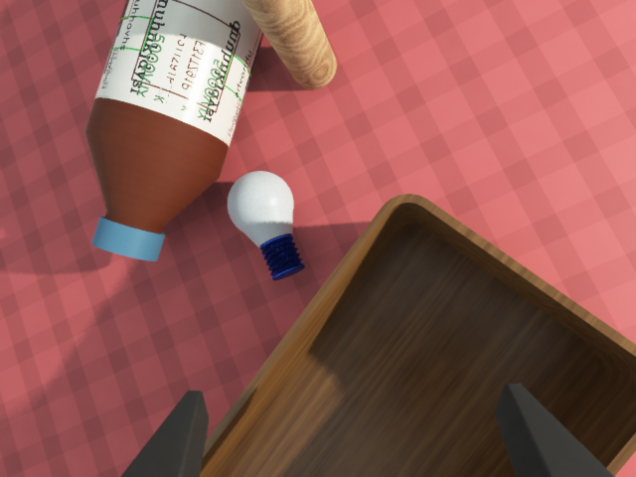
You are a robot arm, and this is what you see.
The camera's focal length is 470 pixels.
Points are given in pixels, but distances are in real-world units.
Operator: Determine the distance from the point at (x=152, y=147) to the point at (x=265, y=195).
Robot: 5.1 cm
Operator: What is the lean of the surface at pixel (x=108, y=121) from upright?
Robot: 82 deg
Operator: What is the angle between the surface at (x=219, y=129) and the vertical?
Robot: 9 deg
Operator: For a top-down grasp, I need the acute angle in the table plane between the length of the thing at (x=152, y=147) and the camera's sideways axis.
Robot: 72 deg
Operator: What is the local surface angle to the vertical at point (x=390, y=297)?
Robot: 90 deg
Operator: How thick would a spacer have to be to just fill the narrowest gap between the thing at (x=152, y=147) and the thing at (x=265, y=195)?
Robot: 0.8 cm
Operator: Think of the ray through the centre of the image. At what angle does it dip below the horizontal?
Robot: 76 deg
